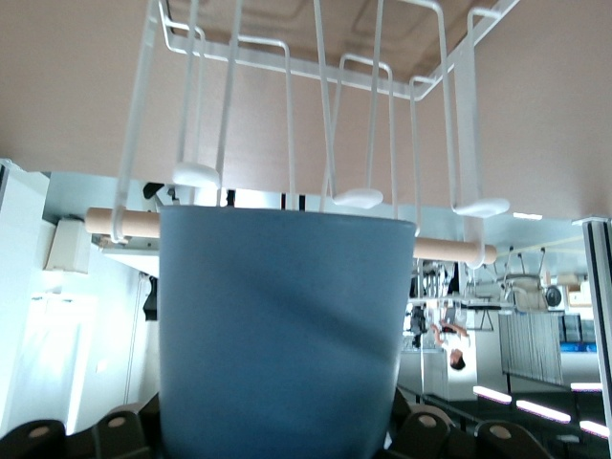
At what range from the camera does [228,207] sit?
0.282 ft

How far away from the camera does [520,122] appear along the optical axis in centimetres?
40.4

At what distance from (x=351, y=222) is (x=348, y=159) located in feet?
1.446

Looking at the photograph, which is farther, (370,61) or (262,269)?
(370,61)

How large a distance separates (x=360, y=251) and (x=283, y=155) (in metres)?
0.434

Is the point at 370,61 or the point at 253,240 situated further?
the point at 370,61

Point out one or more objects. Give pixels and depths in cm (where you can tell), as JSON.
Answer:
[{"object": "white-tipped prongs", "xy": [360, 197], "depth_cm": 17.7}, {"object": "light-blue cup", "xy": [281, 335], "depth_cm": 8.8}, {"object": "white wire rack", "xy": [288, 60]}]

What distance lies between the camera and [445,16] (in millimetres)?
262

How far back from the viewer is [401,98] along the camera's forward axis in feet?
1.175

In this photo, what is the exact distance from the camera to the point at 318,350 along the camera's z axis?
90 mm

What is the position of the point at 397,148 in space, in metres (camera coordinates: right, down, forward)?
(0.113, -0.109, 0.474)

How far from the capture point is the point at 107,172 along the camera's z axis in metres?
0.589

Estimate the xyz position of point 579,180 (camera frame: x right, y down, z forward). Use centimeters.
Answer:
(41.5, -8.2, 56.4)

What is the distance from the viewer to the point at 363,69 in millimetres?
321

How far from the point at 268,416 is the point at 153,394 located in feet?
0.195

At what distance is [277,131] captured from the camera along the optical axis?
44.0cm

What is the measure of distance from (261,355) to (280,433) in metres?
0.021

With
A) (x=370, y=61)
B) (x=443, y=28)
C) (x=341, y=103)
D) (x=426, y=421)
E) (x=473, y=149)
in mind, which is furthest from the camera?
(x=341, y=103)
